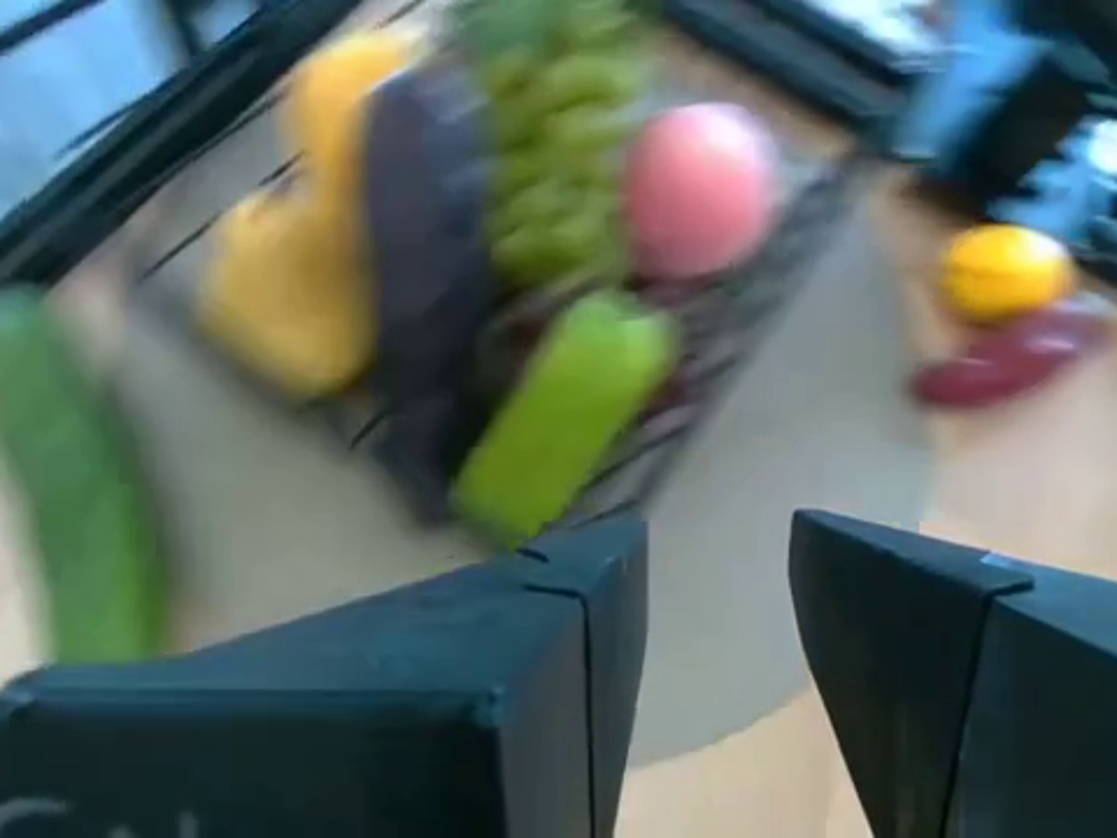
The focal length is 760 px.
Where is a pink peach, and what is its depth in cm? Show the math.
Location: (703, 187)
Opposite edges: (691, 106), (716, 272)
Apparent size = √((716 − 691)² + (272 − 106)²) = 168 px
True size ≈ 7.5 cm
Distance = focal length × true size / apparent size = 760 × 7.5 / 168 = 33.9 cm
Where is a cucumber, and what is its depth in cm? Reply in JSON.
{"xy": [66, 492], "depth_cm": 25.4}
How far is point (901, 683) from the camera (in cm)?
7.7
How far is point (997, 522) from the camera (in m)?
0.39
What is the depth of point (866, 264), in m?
0.44
